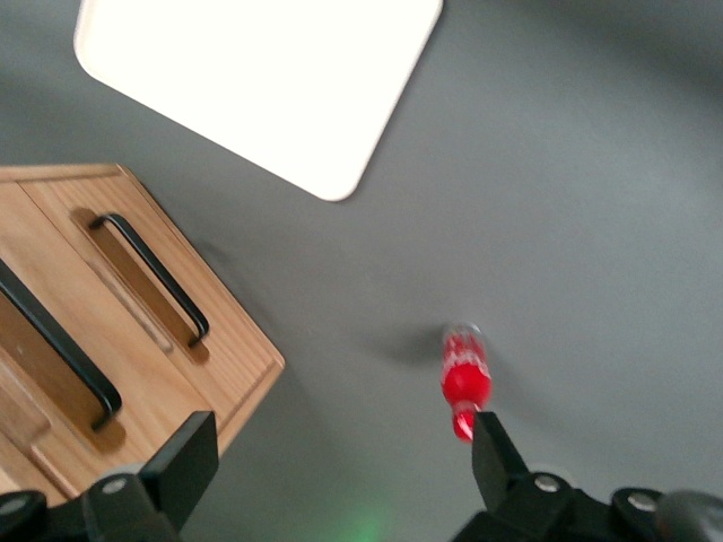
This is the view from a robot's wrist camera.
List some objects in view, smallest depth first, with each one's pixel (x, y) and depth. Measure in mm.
- red plastic bottle: [465, 381], 437 mm
- wooden drawer cabinet: [89, 244], 444 mm
- white rectangular board: [306, 92], 508 mm

